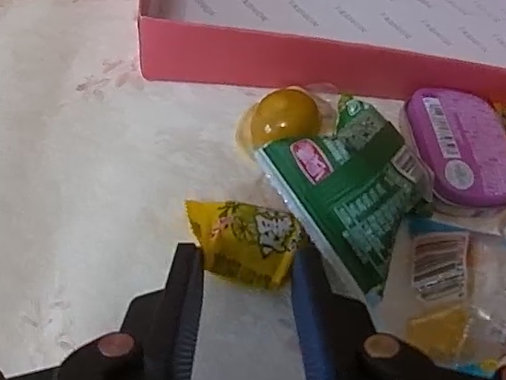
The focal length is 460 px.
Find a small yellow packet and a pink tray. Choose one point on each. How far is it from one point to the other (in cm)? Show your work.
Small yellow packet: pixel (243, 240), depth: about 12.7 cm
Pink tray: pixel (336, 62), depth: about 18.7 cm
Gap across the image: about 7.3 cm
Depth gap = 18.7 - 12.7 = 6.0 cm
Total distance = sqrt(gap across the image^2 + depth gap^2) = sqrt(7.3^2 + 6.0^2) = 9.4 cm
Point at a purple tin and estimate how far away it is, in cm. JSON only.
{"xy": [466, 148], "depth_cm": 16.8}
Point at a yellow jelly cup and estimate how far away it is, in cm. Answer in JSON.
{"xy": [284, 114], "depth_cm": 16.9}
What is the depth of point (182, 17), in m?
0.238
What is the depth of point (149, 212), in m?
0.155
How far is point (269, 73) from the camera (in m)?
0.195
